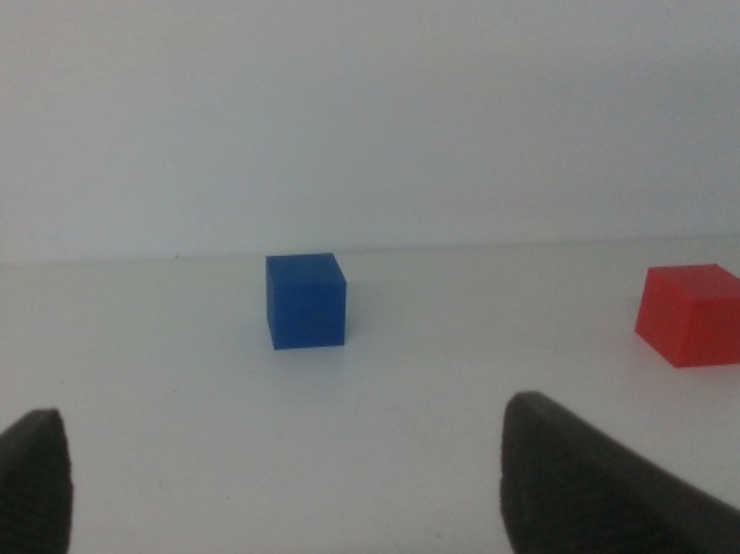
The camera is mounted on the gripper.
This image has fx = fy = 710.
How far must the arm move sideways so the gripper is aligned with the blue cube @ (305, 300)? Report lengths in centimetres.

Should be 2.2 centimetres right.

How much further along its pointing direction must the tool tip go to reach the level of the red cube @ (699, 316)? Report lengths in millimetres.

About 307 millimetres along the axis.

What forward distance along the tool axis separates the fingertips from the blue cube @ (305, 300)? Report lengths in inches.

The blue cube @ (305, 300) is 13.6 inches ahead.

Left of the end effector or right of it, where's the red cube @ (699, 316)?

Easy: right.

